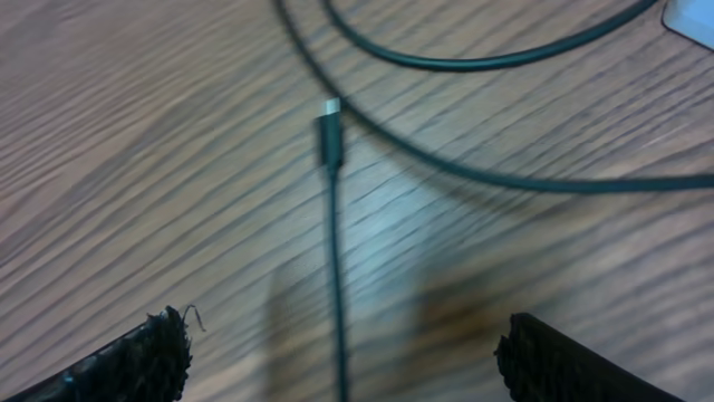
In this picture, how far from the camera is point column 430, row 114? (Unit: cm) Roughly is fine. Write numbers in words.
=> fifteen centimetres
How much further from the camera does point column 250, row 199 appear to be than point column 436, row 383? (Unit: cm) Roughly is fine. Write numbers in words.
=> three centimetres
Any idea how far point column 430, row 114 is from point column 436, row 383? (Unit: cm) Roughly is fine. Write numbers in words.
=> ten centimetres
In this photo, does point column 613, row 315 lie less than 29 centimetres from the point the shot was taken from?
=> yes
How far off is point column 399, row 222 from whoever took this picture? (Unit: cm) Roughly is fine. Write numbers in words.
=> fourteen centimetres
